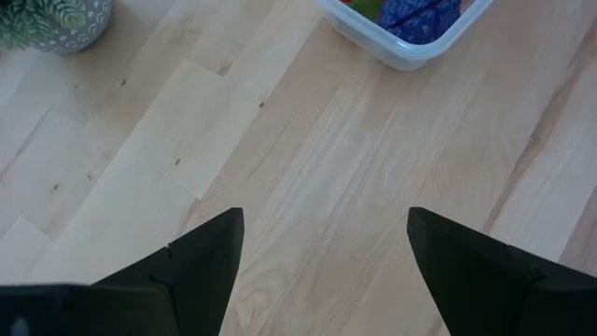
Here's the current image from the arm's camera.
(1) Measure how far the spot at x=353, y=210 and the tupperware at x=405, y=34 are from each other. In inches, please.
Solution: About 4.9 in, straight-line.
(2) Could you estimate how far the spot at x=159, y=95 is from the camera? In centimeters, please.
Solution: Maybe 26.7 cm.
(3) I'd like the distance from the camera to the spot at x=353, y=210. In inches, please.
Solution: 8.7 in, roughly.
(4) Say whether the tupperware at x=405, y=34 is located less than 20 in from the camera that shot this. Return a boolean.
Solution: true
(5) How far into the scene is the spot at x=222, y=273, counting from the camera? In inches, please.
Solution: That's 3.3 in.
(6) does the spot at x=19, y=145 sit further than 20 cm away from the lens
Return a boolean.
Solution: true
